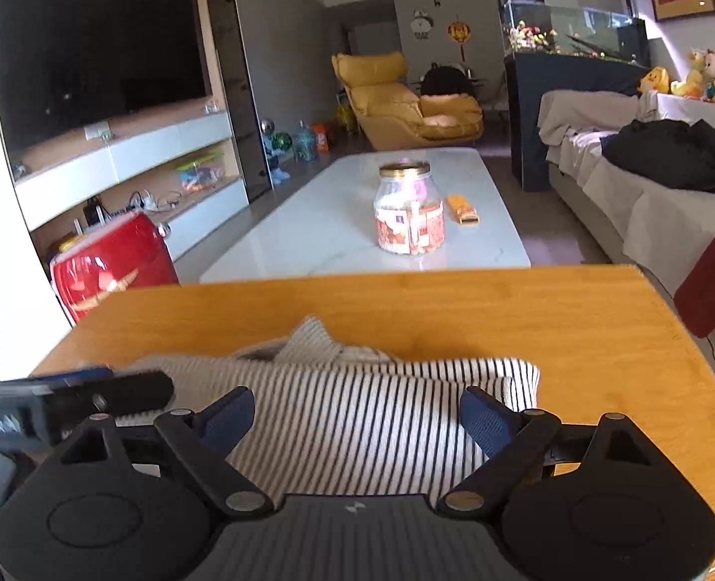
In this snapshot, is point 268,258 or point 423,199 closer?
point 423,199

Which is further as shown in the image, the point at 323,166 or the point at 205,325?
the point at 323,166

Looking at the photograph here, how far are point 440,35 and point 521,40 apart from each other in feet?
12.567

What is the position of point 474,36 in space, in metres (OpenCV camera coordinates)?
(1.765, -3.875, 4.463)

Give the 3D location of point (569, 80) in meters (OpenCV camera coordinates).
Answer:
(1.231, -1.239, 1.651)

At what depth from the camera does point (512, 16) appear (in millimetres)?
1599

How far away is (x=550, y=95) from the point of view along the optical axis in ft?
5.471

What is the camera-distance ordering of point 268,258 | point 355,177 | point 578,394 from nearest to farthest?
point 578,394, point 268,258, point 355,177

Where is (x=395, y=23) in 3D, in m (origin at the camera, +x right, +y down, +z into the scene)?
(0.618, -4.378, 4.913)

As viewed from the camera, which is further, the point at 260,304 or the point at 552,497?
the point at 260,304

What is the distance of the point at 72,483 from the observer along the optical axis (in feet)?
0.152

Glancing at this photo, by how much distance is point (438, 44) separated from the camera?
185.10 inches

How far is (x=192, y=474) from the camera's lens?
0.197ft

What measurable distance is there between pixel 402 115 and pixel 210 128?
1.262 m

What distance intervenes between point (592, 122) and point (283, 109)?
9.977 ft

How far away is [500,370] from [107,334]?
0.349 m

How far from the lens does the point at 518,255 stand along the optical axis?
1.838 feet

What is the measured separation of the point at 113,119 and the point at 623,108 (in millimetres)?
2761

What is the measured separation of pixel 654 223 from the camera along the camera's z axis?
0.745 metres

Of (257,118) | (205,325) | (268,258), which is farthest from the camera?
(257,118)

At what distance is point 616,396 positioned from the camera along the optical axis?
0.538ft

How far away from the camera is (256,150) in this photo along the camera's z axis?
9.036 feet

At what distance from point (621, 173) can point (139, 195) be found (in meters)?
2.422
